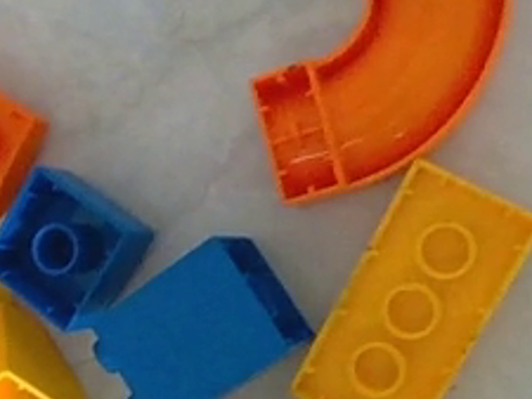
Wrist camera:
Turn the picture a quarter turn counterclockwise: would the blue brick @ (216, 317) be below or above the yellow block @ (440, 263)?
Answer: Below
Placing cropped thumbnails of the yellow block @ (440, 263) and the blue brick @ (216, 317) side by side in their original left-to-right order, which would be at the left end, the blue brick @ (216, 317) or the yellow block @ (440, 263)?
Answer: The blue brick
